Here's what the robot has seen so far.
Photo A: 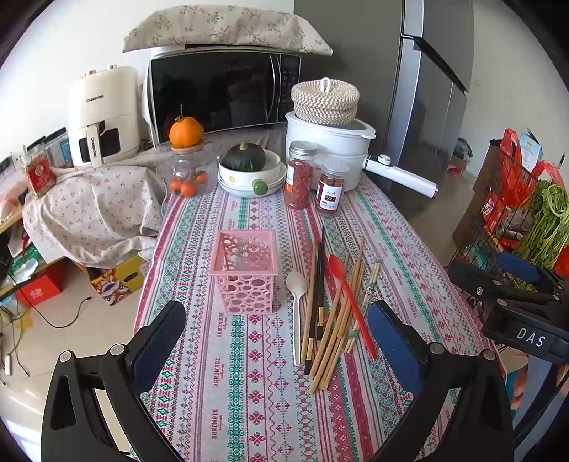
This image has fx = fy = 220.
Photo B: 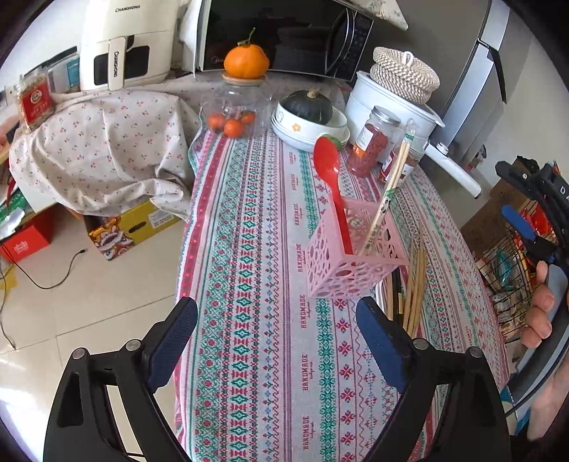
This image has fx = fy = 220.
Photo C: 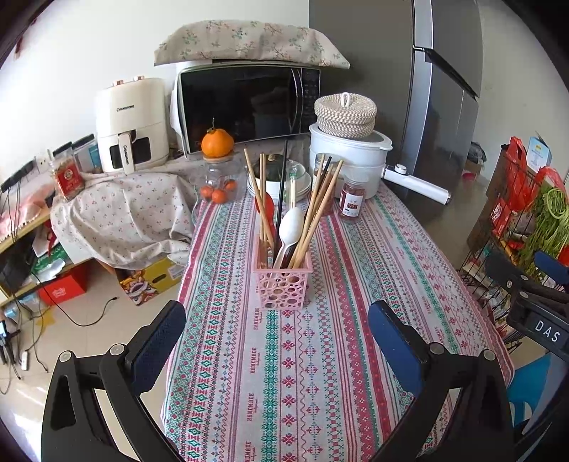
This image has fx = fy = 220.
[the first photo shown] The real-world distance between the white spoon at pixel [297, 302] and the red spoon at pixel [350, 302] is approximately 8cm.
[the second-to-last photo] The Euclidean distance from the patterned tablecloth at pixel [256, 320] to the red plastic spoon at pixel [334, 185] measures 16cm.
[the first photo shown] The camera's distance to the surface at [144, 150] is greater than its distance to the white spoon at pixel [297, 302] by 22cm.
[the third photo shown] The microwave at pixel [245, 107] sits 55cm from the camera.
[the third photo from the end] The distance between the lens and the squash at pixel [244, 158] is 47cm.
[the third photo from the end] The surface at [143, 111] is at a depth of 46cm.
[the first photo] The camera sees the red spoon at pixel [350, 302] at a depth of 31cm.
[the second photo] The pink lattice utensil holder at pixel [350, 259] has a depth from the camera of 17cm.
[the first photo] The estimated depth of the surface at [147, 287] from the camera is 31cm.
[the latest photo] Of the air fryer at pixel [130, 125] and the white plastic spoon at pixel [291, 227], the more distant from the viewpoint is the air fryer.
